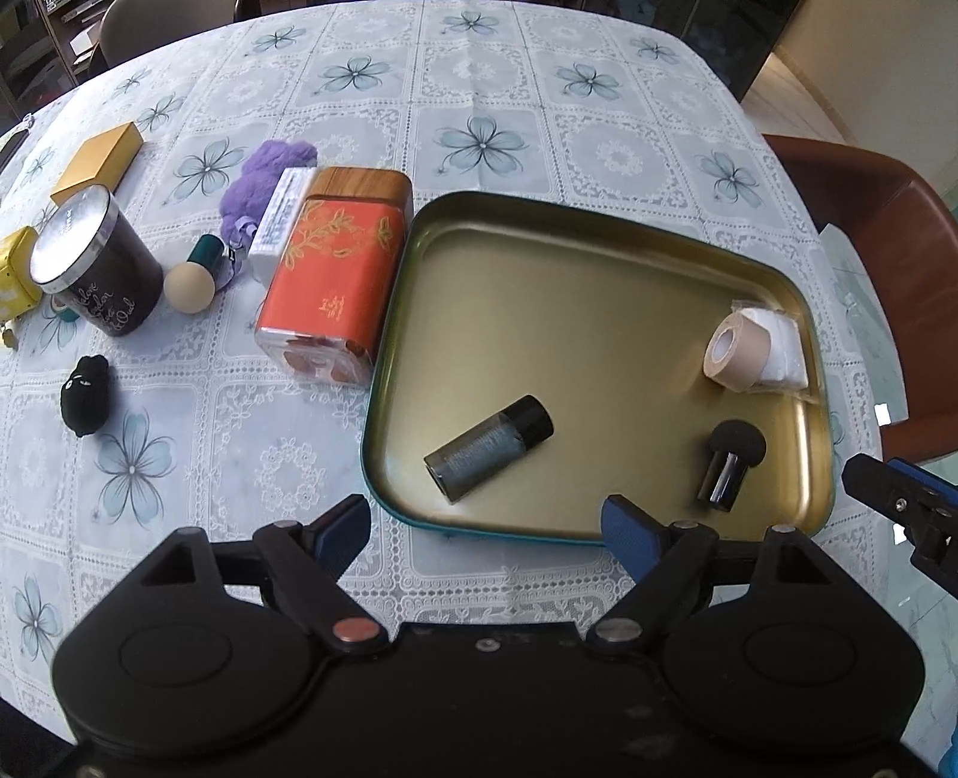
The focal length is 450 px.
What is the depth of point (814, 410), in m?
0.271
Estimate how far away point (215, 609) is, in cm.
5.7
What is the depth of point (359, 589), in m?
0.227
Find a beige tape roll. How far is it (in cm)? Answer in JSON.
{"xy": [733, 350], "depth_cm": 25.0}
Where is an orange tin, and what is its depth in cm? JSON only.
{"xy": [336, 276], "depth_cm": 21.4}
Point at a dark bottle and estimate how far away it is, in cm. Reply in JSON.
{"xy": [488, 449], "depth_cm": 23.3}
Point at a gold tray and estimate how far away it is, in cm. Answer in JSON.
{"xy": [539, 298], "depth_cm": 28.9}
